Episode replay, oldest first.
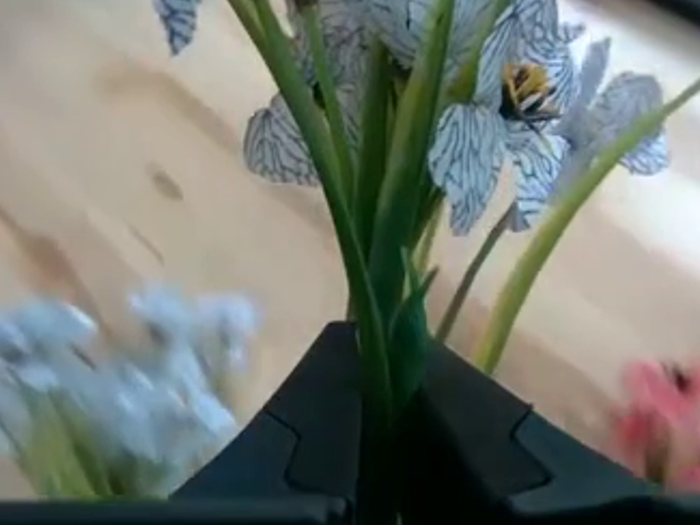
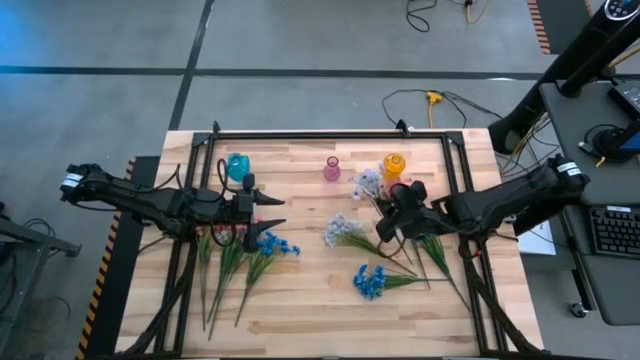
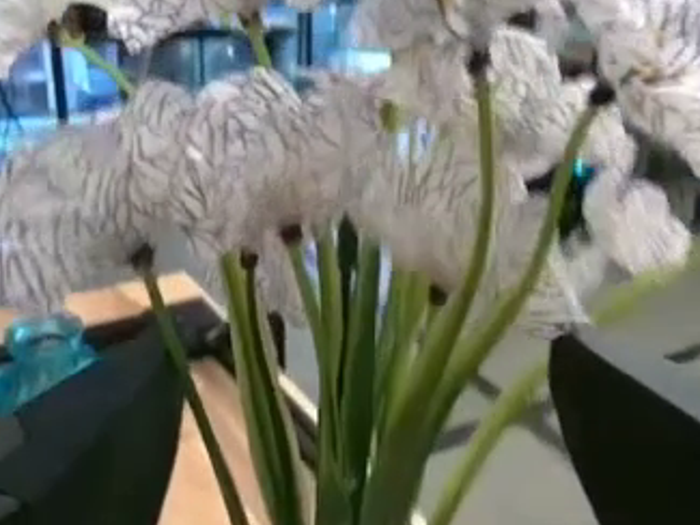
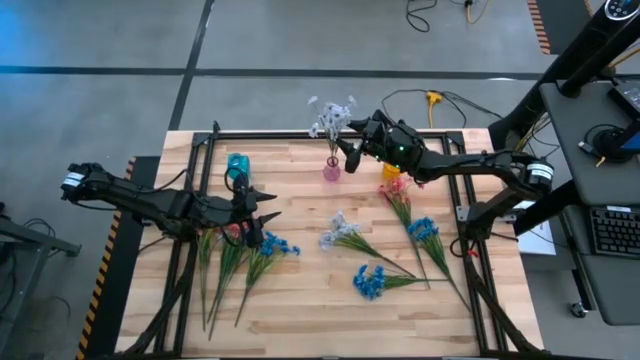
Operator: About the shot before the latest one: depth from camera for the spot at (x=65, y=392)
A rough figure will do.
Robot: 3 inches
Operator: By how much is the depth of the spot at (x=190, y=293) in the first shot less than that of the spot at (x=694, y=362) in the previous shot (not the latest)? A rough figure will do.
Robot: 79 inches
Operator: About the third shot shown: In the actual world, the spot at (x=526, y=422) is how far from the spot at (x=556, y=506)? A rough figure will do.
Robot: 13 inches
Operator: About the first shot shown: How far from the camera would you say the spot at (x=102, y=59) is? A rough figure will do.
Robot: 16 inches
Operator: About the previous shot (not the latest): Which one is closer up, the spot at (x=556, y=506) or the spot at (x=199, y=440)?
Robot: the spot at (x=199, y=440)
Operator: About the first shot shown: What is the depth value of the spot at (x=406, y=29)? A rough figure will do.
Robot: 4 inches
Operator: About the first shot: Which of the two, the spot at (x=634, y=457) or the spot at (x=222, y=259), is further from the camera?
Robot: the spot at (x=222, y=259)
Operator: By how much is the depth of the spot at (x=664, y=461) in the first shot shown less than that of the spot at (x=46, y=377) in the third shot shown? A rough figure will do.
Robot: 6 inches
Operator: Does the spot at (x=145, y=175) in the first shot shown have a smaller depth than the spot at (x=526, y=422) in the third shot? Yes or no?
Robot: yes
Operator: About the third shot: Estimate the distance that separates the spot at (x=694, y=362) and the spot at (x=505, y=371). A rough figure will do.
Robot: 26 inches
